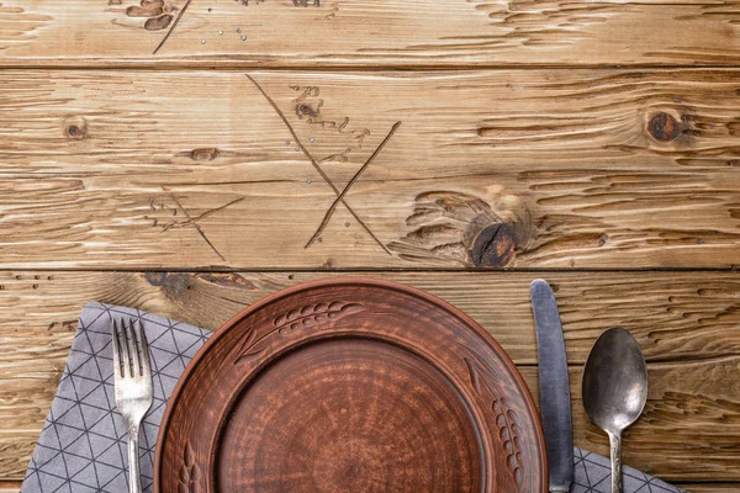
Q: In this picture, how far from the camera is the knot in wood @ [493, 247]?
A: Roughly 67.6 centimetres.
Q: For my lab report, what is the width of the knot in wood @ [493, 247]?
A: Roughly 2.8 centimetres.
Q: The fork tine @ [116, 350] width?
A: Roughly 0.4 centimetres.
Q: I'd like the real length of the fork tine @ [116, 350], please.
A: Roughly 3.8 centimetres.
